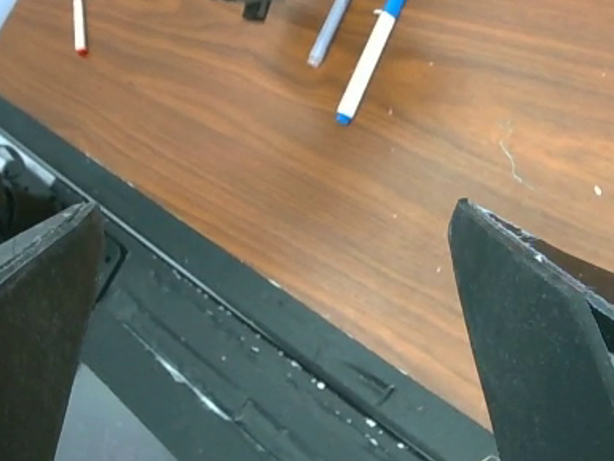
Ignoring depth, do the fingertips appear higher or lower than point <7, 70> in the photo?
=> lower
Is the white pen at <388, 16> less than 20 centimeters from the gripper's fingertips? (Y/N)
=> N
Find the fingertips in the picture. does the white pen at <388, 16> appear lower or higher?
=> higher
